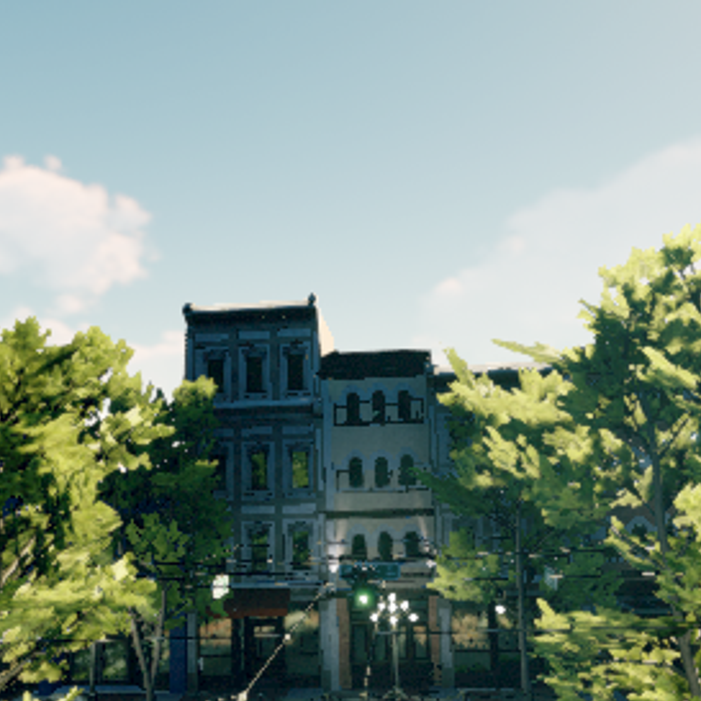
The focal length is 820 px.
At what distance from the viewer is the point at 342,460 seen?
31532 mm

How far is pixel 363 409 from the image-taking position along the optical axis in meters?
31.8

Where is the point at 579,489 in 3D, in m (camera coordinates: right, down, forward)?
(4.12, 2.52, 15.13)

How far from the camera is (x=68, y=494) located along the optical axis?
11.5 metres

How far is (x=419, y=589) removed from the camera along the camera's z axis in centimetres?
3009

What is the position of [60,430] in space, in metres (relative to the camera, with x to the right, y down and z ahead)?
(-4.32, 1.19, 12.10)

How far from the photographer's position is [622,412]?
47.1ft

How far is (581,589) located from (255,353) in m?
14.6

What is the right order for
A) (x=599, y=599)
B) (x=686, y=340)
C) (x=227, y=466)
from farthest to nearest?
(x=227, y=466), (x=599, y=599), (x=686, y=340)

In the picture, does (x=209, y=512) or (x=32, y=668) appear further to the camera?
(x=209, y=512)

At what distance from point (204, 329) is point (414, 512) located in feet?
35.4

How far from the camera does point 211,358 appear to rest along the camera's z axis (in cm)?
3239

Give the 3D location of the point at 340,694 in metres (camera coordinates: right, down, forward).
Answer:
(-0.41, 12.07, 29.12)

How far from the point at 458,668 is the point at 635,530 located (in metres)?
8.18

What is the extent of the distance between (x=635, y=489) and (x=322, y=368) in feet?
59.3

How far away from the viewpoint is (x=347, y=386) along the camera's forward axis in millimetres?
31981

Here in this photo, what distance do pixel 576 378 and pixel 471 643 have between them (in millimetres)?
18330

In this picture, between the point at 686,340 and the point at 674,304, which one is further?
the point at 674,304

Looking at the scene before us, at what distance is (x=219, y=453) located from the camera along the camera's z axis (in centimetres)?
3210

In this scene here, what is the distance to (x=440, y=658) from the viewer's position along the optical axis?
29.8m

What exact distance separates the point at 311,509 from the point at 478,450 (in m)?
8.35

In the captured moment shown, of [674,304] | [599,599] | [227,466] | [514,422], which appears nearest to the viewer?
[674,304]

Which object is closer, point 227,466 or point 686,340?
point 686,340
